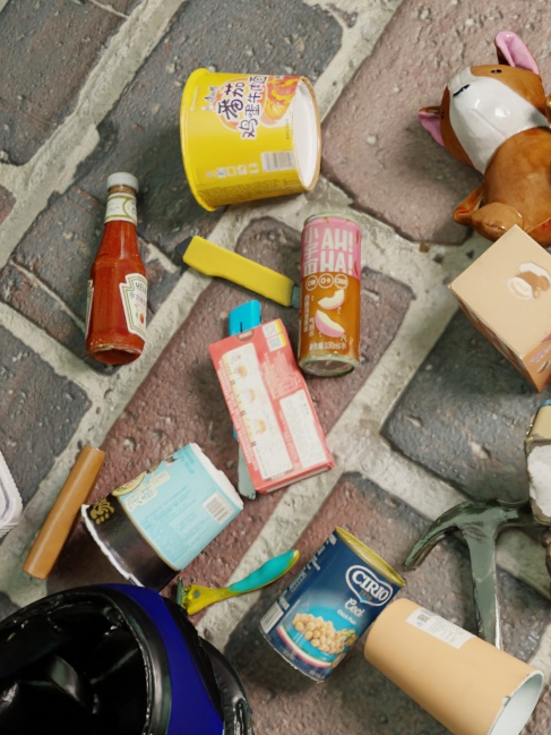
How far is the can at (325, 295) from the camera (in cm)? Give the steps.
Edge pixels: (331, 215), (328, 376)
Real span parallel to the image plane ≈ 15.1 cm
Span in the image = √((331 - 328)² + (376 - 215)²) = 161 px
Focal length ≈ 1040 px
Distance = focal length × real span / span in the image = 1040 × 15.1 / 161 = 97.5 cm
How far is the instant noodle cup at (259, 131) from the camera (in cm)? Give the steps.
Edge pixels: (206, 68), (206, 210)
Real span parallel to the image plane ≈ 13.9 cm
Span in the image = 210 - 68 = 142 px
Distance = focal length × real span / span in the image = 1040 × 13.9 / 142 = 101.8 cm
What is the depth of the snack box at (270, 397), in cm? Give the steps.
Edge pixels: (240, 332), (289, 484)
Real span parallel to the image plane ≈ 15.0 cm
Span in the image = √((289 - 240)² + (484 - 332)²) = 160 px
Distance = focal length × real span / span in the image = 1040 × 15.0 / 160 = 97.5 cm
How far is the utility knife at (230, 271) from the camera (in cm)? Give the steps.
Edge pixels: (177, 246), (298, 301)
Real span parallel to the image plane ≈ 13.4 cm
Span in the image = √((298 - 177)² + (301 - 246)²) = 133 px
Distance = focal length × real span / span in the image = 1040 × 13.4 / 133 = 104.8 cm
